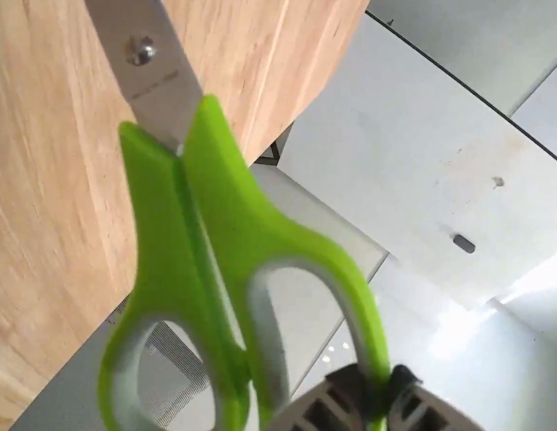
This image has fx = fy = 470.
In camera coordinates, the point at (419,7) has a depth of 205 centimetres.
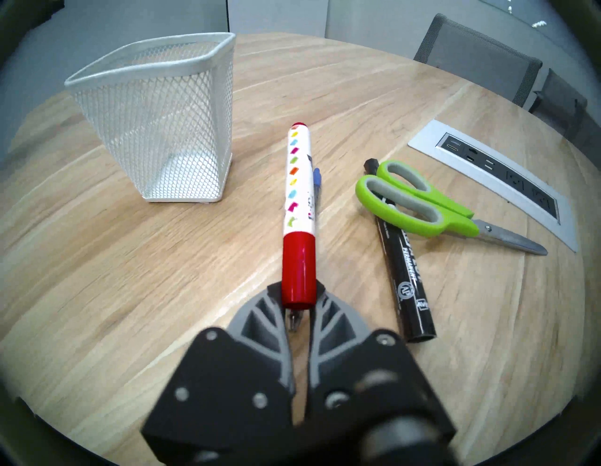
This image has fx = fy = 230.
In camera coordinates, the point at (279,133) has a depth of 27 centimetres.
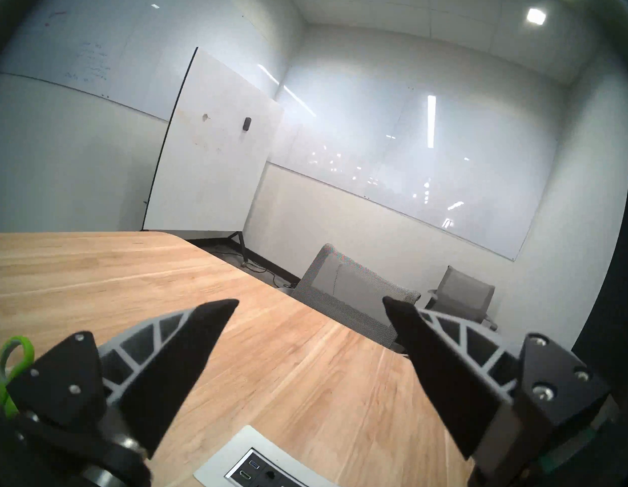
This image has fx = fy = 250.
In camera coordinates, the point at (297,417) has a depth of 40 centimetres.
